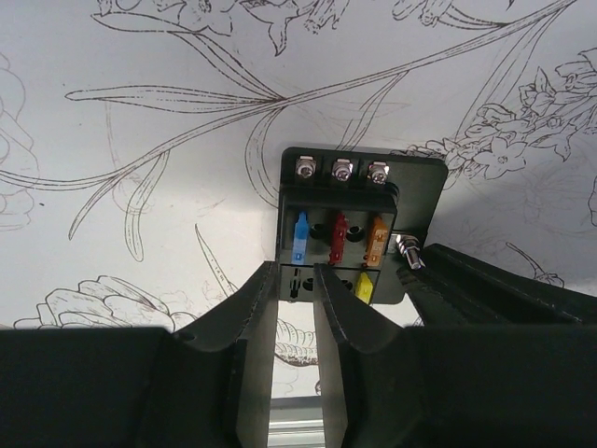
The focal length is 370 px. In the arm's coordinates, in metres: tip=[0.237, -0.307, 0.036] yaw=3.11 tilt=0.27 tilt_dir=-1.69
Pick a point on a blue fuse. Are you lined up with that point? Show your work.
Blue fuse: pixel (301, 228)
Where the gripper would land: (283, 250)
Offset right in the image: about 0.007 m
Offset up in the image: about 0.016 m
Image right, in the arm's axes = (cos(yaw), sin(yaw)) = (cos(3.11), sin(3.11)) = (-1.000, 0.032)
Image up, in the arm's axes = (-sin(yaw), cos(yaw)) = (-0.032, -1.000)
Move = offset right * image right + offset up * image up = 0.007 * (-1.000, 0.032) + 0.016 * (-0.032, -1.000) = (-0.008, -0.016) m
New position = tip + move = (0.237, -0.307) + (-0.008, -0.016) = (0.229, -0.323) m
Length of the move = sqrt((-0.008)^2 + (-0.016)^2) = 0.018 m
Lined up (within 0.02 m)? 0.018 < 0.02, so yes
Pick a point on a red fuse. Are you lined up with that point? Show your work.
Red fuse: pixel (340, 226)
Where the gripper would land: (283, 250)
Offset right in the image: about 0.024 m
Offset up in the image: about 0.016 m
Image right, in the arm's axes = (cos(yaw), sin(yaw)) = (cos(3.11), sin(3.11)) = (-1.000, 0.032)
Image up, in the arm's axes = (-sin(yaw), cos(yaw)) = (-0.032, -1.000)
Move = offset right * image right + offset up * image up = 0.024 * (-1.000, 0.032) + 0.016 * (-0.032, -1.000) = (-0.025, -0.015) m
New position = tip + move = (0.237, -0.307) + (-0.025, -0.015) = (0.212, -0.322) m
Length of the move = sqrt((-0.025)^2 + (-0.015)^2) = 0.029 m
Lined up (within 0.02 m)? 0.029 >= 0.02, so no
